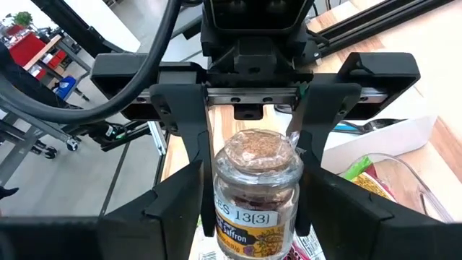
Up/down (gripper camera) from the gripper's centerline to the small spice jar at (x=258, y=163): Up
